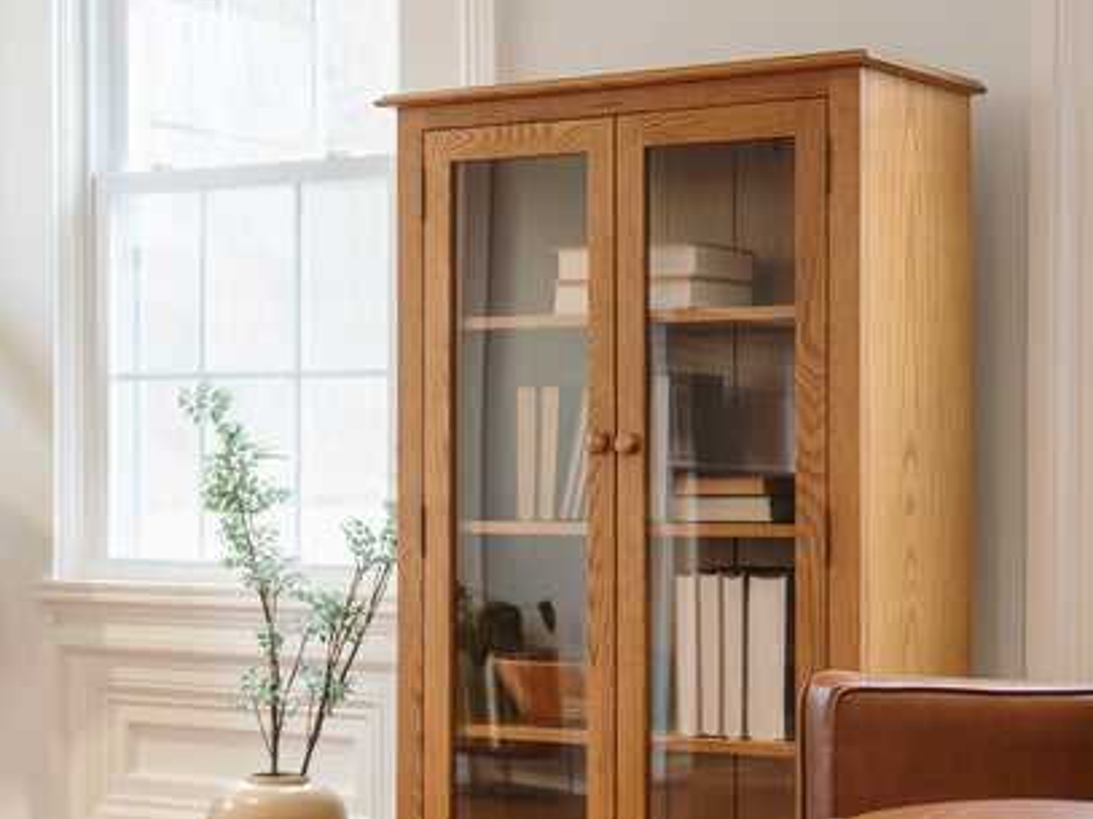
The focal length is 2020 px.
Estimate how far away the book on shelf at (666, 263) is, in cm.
285.0
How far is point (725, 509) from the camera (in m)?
2.844
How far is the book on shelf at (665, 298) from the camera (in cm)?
285.9
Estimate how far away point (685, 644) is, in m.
2.891
